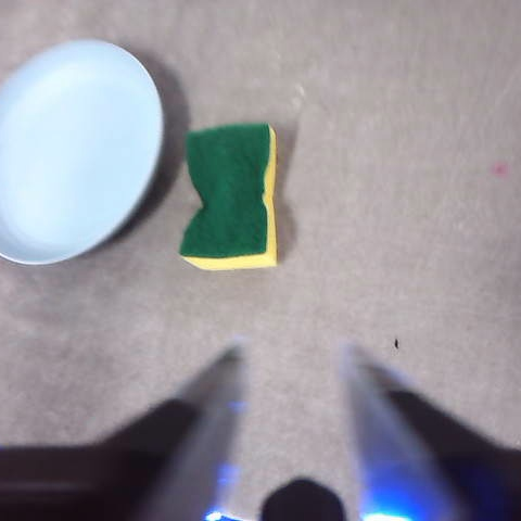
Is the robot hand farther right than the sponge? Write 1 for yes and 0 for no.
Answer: 1
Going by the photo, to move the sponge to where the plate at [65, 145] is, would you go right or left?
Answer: left
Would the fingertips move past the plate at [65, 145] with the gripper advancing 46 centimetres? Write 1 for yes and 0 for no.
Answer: 1
